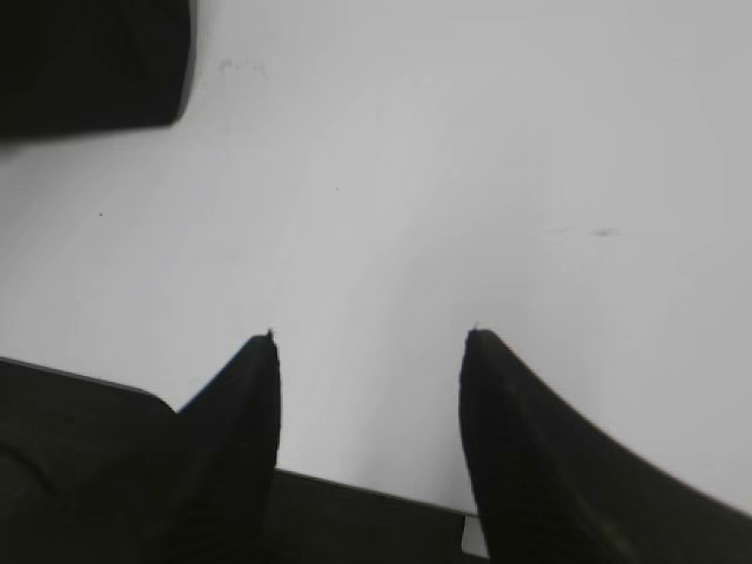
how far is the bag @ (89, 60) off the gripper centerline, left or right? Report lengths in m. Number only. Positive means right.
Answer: -0.16
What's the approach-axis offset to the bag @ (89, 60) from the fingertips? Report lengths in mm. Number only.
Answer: 270
